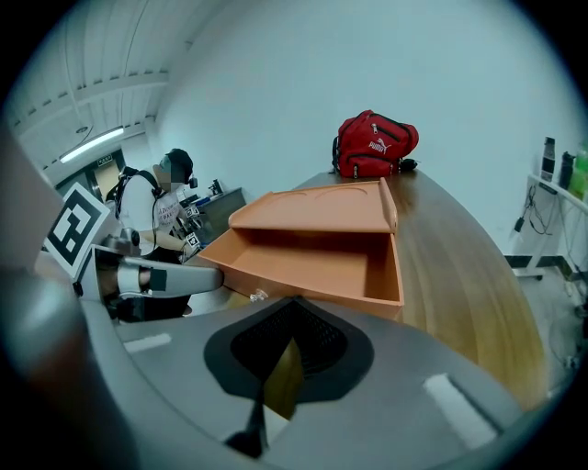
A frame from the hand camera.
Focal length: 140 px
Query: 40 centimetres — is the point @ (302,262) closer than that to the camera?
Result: yep
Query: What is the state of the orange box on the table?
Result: Open and empty
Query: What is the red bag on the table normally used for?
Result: It is normally used for carrying personal belongings.
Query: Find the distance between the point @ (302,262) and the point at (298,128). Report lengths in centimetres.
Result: 94.9 centimetres
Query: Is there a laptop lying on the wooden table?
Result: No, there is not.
